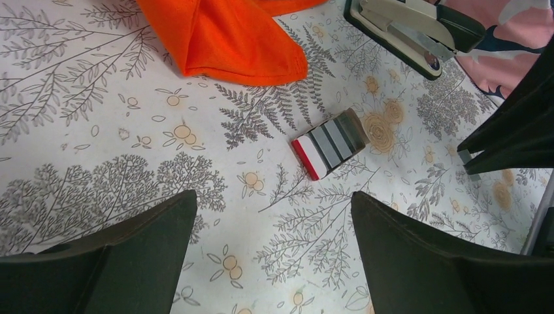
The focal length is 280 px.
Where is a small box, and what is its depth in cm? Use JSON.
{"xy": [331, 143], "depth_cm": 24.3}
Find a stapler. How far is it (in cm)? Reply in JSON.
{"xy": [424, 31], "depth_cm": 31.2}
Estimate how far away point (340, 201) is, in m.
0.245
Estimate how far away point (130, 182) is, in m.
0.174
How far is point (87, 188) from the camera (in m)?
0.163
